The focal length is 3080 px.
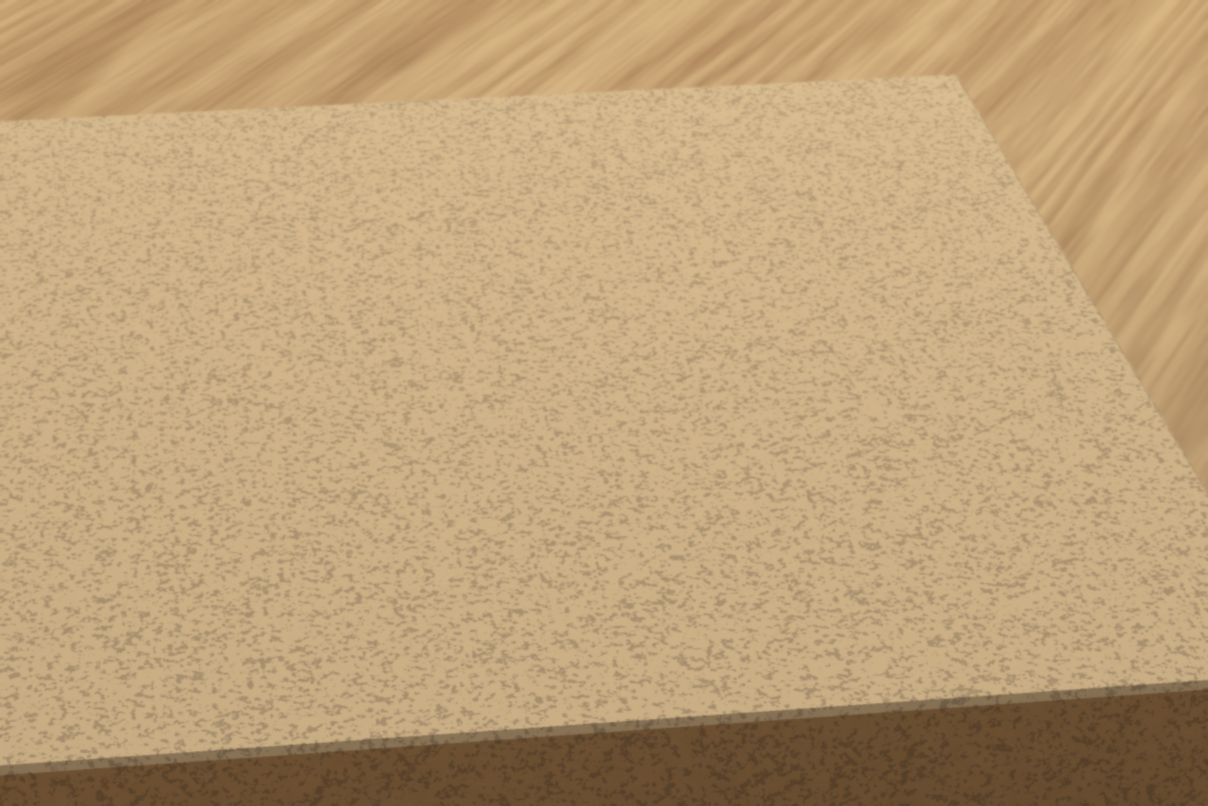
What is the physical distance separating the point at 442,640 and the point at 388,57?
0.280 meters

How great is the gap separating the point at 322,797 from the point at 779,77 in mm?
297

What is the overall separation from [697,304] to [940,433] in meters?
0.051

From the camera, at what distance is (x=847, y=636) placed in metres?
0.368

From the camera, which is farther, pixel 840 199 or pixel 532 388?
pixel 840 199

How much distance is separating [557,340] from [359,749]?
104mm

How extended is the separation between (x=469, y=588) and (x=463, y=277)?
89 millimetres

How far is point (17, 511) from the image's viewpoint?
39.5cm

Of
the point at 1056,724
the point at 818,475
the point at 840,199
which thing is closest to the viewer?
the point at 1056,724

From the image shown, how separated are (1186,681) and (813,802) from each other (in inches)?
1.80

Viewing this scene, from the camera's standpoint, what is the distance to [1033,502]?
396 millimetres

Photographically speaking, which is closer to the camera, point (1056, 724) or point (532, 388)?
point (1056, 724)

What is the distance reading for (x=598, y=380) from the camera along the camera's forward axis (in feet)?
1.400

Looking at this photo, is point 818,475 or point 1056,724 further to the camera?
point 818,475

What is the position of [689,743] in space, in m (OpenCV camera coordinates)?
(0.010, 0.039, 0.353)

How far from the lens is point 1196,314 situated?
52.2cm

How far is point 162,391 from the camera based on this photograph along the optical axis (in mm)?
424

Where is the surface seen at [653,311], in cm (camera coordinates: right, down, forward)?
(0.7, -1.3, 44.6)

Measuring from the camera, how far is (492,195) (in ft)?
1.583

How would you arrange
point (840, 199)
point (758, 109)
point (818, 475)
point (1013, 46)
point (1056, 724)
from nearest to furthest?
point (1056, 724)
point (818, 475)
point (840, 199)
point (758, 109)
point (1013, 46)

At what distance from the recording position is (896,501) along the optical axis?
396 millimetres

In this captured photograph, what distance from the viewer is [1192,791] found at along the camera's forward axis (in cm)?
36.5

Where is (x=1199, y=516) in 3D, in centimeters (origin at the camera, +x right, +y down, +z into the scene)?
(7.6, 1.5, 39.3)
